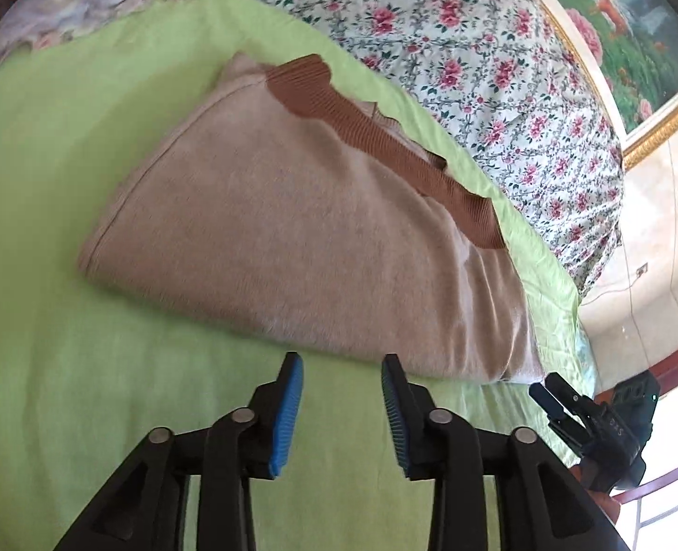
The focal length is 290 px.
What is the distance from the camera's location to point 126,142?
0.149 metres

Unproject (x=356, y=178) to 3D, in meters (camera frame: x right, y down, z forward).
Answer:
(0.014, -0.080, 0.231)

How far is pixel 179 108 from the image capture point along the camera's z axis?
0.613 feet

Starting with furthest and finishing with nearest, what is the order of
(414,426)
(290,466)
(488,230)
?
(488,230)
(290,466)
(414,426)

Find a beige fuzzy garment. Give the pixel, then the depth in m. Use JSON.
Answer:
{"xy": [300, 233], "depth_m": 0.184}

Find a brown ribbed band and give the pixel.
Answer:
(385, 144)

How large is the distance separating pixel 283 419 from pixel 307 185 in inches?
6.34

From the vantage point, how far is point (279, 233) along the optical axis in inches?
6.86

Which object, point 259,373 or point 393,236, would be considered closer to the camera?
point 259,373

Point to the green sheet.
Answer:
(66,370)

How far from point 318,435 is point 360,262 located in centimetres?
11.9

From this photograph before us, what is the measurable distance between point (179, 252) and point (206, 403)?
0.255 feet

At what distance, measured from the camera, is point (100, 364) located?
0.314 feet

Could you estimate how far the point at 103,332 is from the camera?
0.339 feet

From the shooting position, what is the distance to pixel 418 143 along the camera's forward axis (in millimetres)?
417

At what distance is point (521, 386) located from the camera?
320mm

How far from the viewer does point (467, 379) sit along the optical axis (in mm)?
259

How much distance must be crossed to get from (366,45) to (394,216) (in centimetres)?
38.3

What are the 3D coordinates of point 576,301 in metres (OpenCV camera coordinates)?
(0.818, 0.079, 0.754)

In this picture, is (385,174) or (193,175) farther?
(385,174)
